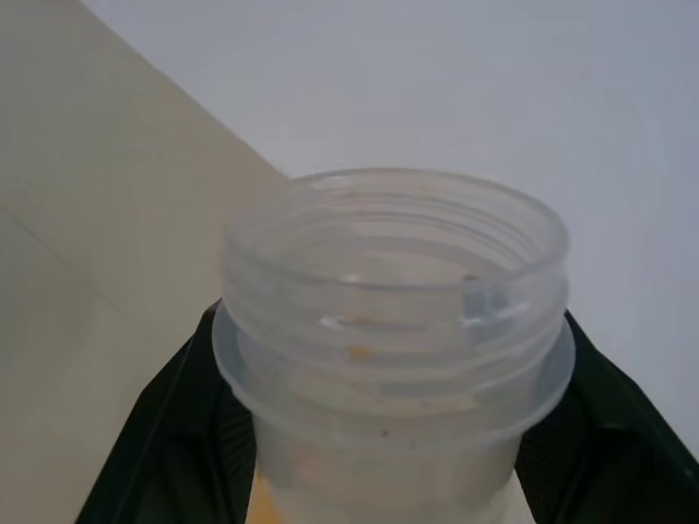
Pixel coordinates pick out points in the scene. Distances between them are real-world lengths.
| spatial distance the spot at pixel column 180, row 85 to the spot at pixel column 510, row 450 | 0.62 metres. |
| the spot at pixel column 510, row 450 range from camera | 0.07 metres. |
| range to the spot at pixel column 223, row 399 | 0.06 metres. |
| nearer item, the spot at pixel column 524, row 486 vs the spot at pixel column 180, row 85 | The spot at pixel column 524, row 486. |
| sensor-to-spot at pixel column 143, row 406 distance | 0.07 metres. |
